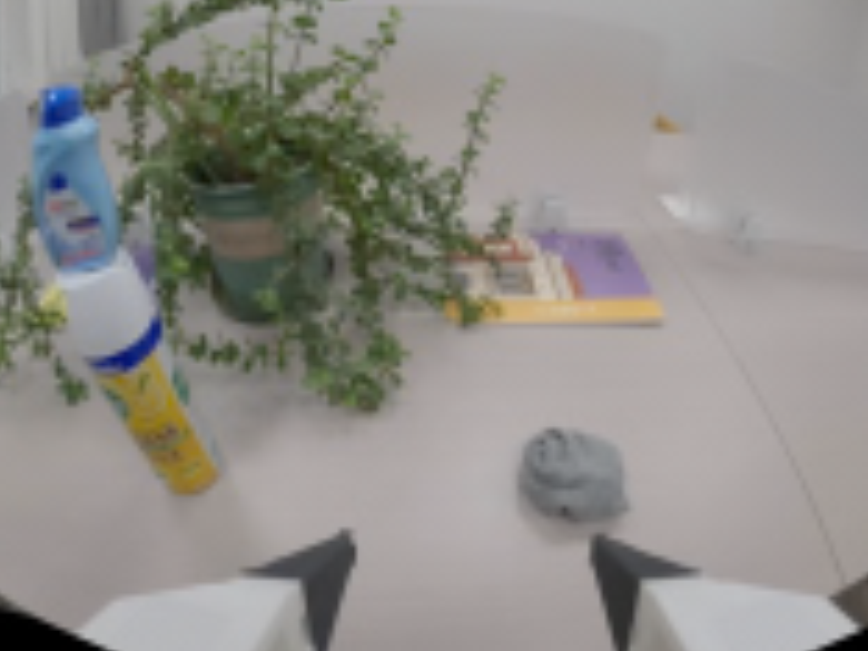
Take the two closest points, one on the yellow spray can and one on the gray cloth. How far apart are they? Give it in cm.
23.5 centimetres.
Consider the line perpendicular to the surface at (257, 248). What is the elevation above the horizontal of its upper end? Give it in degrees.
3 deg.
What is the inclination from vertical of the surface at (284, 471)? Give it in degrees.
90 deg.
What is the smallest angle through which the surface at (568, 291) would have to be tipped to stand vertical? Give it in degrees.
87 deg.
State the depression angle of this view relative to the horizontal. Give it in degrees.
41 deg.
